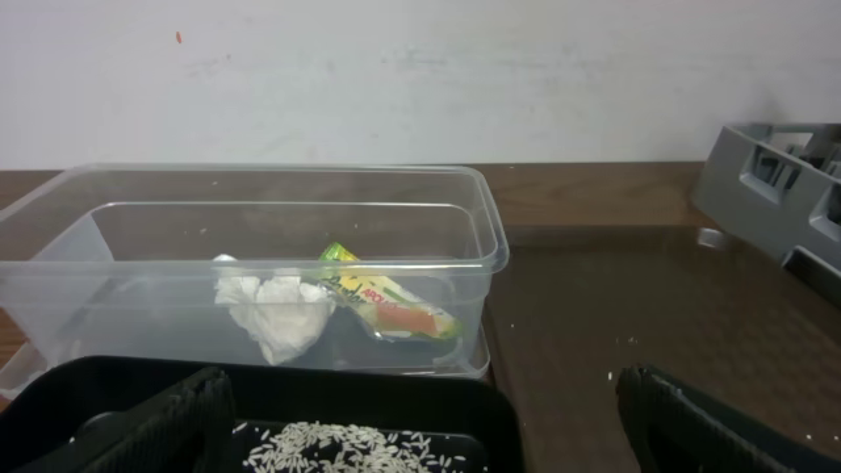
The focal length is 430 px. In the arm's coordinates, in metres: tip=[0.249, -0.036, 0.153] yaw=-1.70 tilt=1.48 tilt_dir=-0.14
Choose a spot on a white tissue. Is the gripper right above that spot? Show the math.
White tissue: pixel (281, 308)
Going straight down, the gripper lands: below the image
Gap right in the image ≈ -0.079 m
Gap up in the image ≈ 0.133 m
Image right, in the arm's axes = (cos(yaw), sin(yaw)) = (cos(-1.70), sin(-1.70)) = (-0.129, -0.992)
Image up, in the arm's axes = (-sin(yaw), cos(yaw)) = (0.992, -0.129)
Move = gap right · image right + gap up · image up = -0.079 · (-0.129, -0.992) + 0.133 · (0.992, -0.129) = (0.142, 0.061) m
New position = tip + move = (0.249, -0.036) + (0.142, 0.061) = (0.391, 0.025) m
Length of the move = √(0.142² + 0.061²) = 0.155 m
Lined up (within 0.02 m)? 0.155 ≥ 0.02, so no
